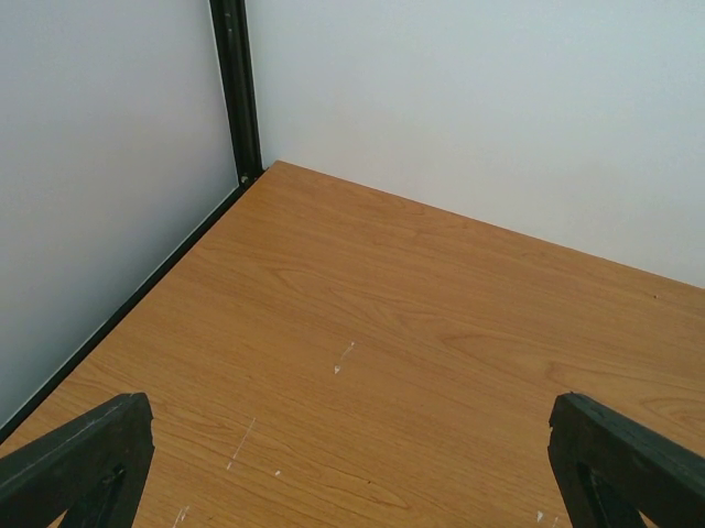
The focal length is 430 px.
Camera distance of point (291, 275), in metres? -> I'd say 0.494 metres.
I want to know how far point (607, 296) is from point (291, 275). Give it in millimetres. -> Just about 371 millimetres.
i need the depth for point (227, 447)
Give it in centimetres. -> Somewhere near 35.9 centimetres.
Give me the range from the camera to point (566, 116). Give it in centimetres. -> Depth: 44.9 centimetres.
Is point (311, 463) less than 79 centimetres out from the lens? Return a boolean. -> true
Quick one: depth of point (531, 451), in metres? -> 0.374 metres or so.
